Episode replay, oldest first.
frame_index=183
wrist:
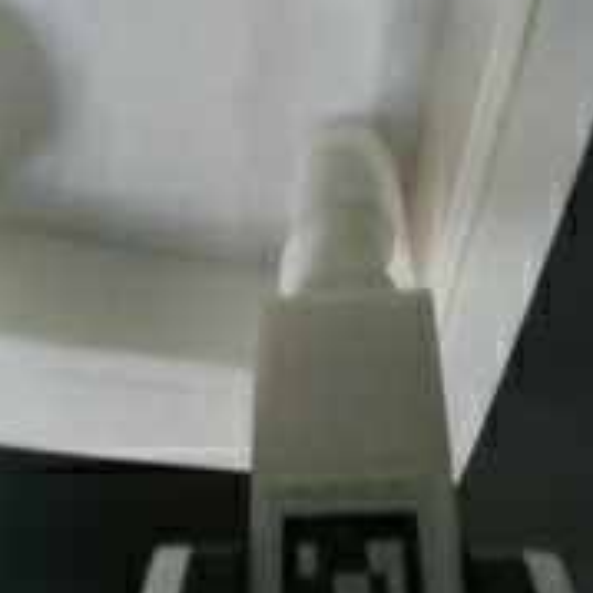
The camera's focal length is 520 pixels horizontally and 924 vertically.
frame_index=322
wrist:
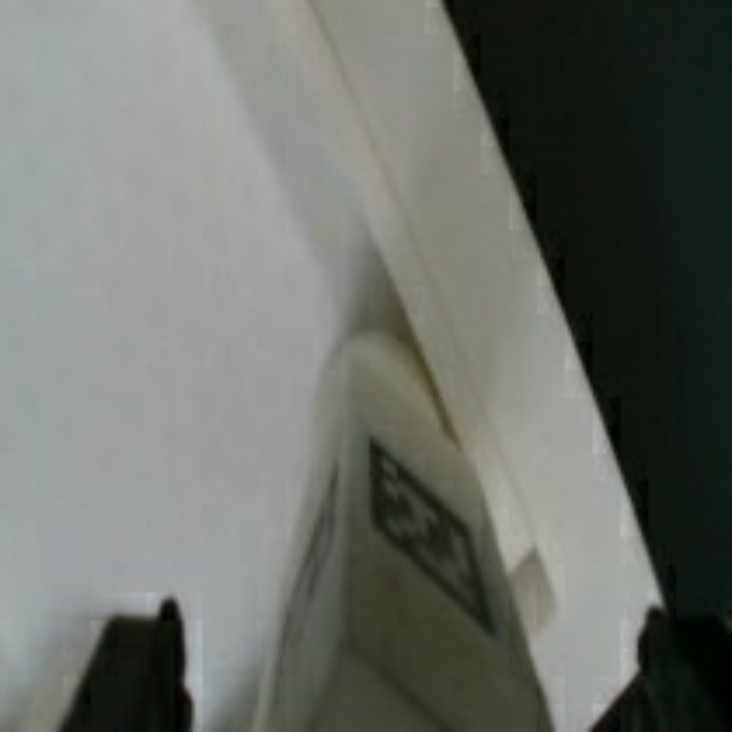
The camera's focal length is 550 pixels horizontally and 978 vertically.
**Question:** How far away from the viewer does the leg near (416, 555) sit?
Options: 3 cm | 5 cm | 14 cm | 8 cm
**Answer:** 8 cm

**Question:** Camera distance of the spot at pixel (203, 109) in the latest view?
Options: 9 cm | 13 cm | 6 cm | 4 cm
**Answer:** 13 cm

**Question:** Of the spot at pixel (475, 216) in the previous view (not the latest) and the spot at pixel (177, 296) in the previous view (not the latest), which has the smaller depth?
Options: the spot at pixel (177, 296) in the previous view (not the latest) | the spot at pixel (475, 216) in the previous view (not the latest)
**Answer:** the spot at pixel (475, 216) in the previous view (not the latest)

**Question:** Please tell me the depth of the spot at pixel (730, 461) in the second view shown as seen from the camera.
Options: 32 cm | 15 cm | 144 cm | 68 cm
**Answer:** 15 cm

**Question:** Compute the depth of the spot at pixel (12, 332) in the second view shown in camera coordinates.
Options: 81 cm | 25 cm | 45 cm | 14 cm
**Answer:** 14 cm

